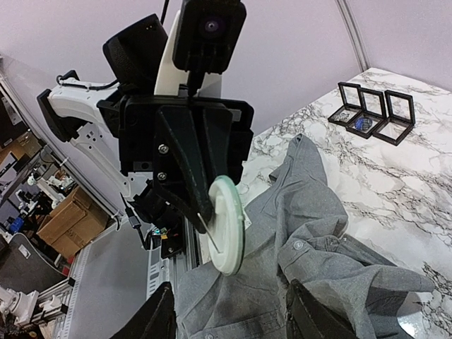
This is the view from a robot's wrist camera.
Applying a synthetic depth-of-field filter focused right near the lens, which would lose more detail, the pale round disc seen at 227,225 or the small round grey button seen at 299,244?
The small round grey button.
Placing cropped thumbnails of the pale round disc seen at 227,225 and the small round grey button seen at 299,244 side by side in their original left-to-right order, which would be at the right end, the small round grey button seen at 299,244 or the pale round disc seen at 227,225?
The small round grey button.
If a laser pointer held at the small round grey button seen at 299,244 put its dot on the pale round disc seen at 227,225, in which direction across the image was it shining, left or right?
Left.
